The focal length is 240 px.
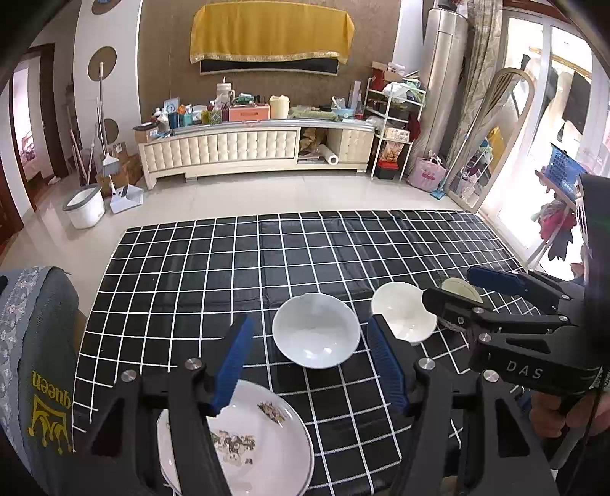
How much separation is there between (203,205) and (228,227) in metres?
0.948

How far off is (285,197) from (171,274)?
3.709ft

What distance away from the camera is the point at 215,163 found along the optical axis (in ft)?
4.757

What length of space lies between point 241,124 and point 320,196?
71.7 centimetres

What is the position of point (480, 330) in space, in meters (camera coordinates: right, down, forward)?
(0.093, 0.040, 0.097)

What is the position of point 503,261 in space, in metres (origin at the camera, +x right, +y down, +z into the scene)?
(0.607, 0.016, 0.541)

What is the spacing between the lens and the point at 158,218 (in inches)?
46.46

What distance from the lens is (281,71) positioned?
53.25 inches

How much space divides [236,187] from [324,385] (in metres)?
1.431

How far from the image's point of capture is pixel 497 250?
57.6 cm

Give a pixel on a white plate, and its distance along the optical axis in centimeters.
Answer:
(263, 450), 20.0 centimeters

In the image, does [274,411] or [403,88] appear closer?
[274,411]

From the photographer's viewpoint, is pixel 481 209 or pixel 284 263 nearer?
pixel 284 263

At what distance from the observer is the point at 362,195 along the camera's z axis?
158.0 centimetres

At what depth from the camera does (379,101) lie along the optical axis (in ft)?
4.875

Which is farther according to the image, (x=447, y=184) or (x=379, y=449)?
(x=447, y=184)

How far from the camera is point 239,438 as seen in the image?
0.207 meters

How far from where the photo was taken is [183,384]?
62 mm
